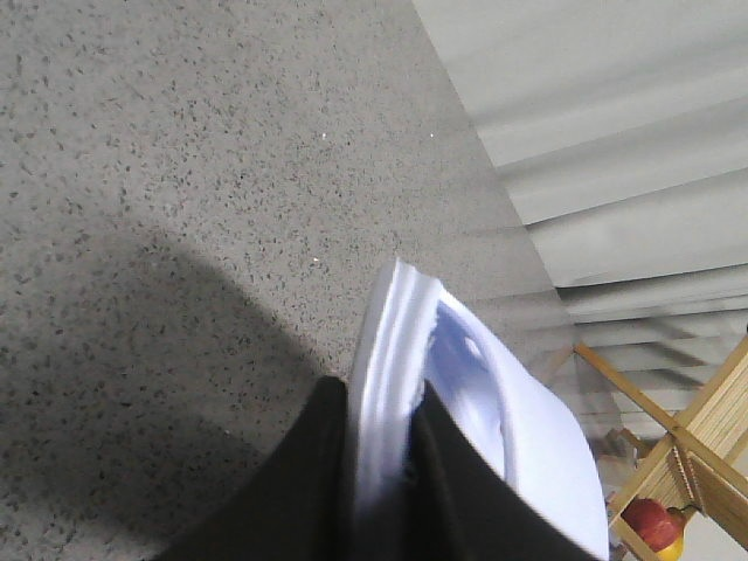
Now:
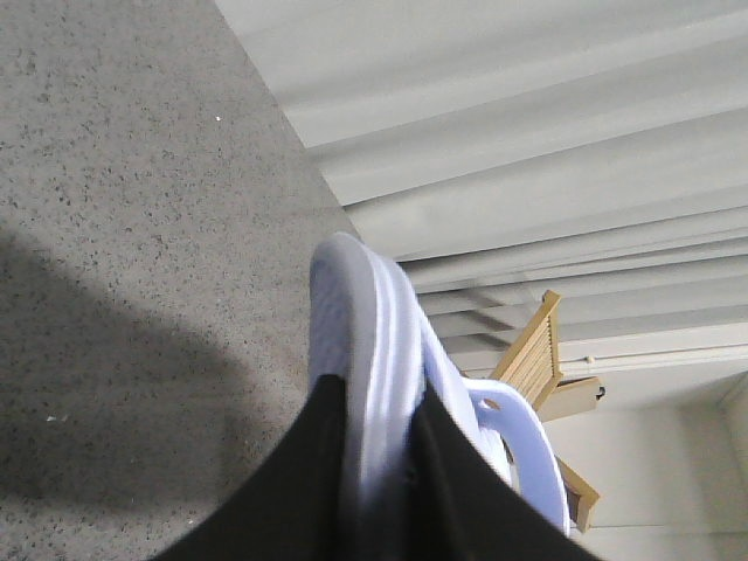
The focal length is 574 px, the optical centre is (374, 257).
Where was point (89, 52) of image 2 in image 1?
[350, 74]
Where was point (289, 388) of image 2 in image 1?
hidden
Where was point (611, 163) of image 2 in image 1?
out of view
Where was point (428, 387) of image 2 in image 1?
on the gripper
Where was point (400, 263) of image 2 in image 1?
[578, 288]
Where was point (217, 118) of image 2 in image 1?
[431, 135]
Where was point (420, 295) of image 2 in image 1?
[596, 322]
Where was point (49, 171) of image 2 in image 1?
[328, 168]
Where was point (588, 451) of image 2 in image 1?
out of view
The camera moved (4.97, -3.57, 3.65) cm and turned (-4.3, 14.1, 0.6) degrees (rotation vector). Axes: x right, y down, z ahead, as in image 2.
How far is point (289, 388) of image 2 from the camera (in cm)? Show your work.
In image 1: hidden, so can't triangulate
Depth by eye ≈ 52.5 cm
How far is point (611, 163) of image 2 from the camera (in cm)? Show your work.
In image 1: out of view, so can't triangulate
Depth by eye ≈ 71.9 cm
